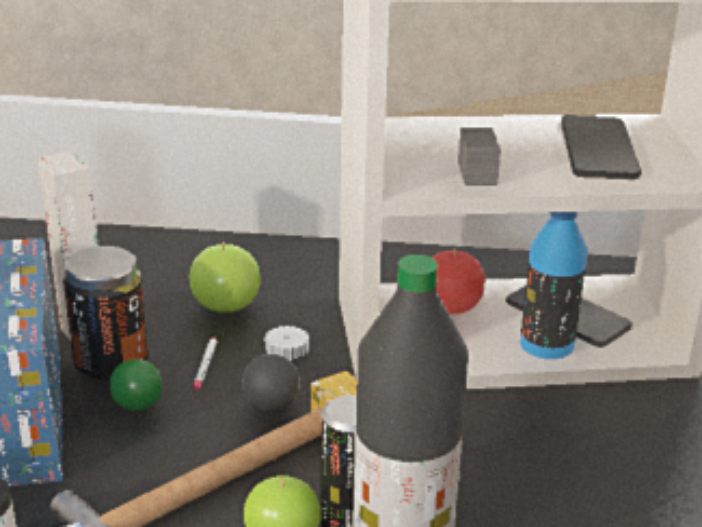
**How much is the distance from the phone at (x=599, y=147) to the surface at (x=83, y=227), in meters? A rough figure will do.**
I'd say 0.5 metres.

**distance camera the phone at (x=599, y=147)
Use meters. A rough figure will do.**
Roughly 1.3 metres.

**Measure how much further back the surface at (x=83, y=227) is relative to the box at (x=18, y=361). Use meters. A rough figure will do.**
Something like 0.2 metres.

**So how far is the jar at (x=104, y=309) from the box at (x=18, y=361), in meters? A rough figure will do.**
Approximately 0.2 metres.

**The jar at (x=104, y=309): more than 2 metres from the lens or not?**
No.

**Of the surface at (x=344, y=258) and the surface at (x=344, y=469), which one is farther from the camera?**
I'd go with the surface at (x=344, y=258).

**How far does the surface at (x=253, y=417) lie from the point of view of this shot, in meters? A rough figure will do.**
Approximately 1.3 metres.

